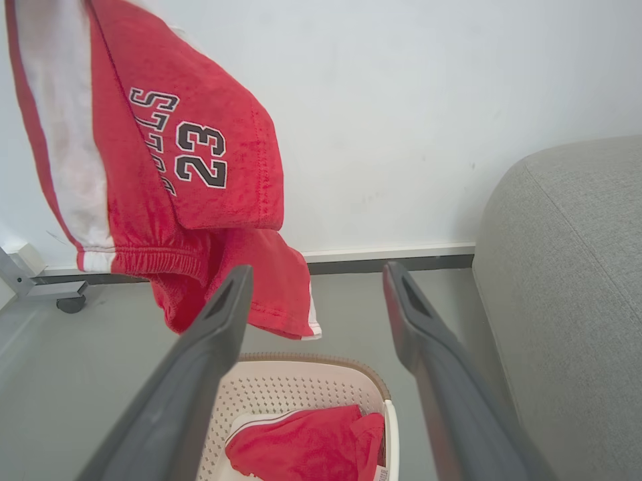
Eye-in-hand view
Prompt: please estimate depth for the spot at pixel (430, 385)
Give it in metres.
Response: approx. 0.071 m

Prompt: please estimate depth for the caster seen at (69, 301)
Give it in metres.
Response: approx. 0.866 m

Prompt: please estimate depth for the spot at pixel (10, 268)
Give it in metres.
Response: approx. 0.831 m

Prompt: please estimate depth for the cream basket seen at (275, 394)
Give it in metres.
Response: approx. 0.521 m

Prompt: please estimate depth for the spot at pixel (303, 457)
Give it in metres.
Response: approx. 0.435 m

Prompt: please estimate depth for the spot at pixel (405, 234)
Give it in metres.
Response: approx. 0.732 m

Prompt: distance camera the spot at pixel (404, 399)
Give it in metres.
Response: approx. 0.541 m

